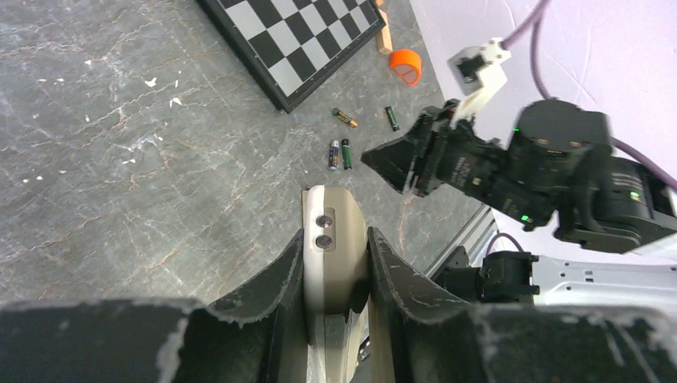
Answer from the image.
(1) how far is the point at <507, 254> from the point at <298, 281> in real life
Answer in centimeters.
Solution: About 49.7 centimeters
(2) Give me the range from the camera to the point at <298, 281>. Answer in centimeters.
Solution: About 9.2 centimeters
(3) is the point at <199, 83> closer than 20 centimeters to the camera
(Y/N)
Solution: N
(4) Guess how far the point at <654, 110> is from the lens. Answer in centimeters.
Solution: About 59.2 centimeters
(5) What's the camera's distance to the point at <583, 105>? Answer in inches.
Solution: About 25.4 inches
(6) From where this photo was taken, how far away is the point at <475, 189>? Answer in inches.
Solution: About 13.4 inches
